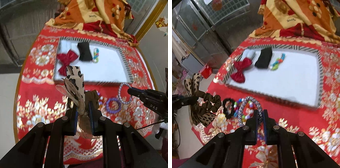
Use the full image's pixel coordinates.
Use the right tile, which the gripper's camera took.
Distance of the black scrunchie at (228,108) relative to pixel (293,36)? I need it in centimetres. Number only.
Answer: 49.0
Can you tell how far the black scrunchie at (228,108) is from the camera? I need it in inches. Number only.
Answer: 10.1
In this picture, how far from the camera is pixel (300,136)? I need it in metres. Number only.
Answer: 0.054
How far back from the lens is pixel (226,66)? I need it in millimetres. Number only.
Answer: 411
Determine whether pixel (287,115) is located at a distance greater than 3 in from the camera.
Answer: yes
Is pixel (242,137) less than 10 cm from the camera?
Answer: yes
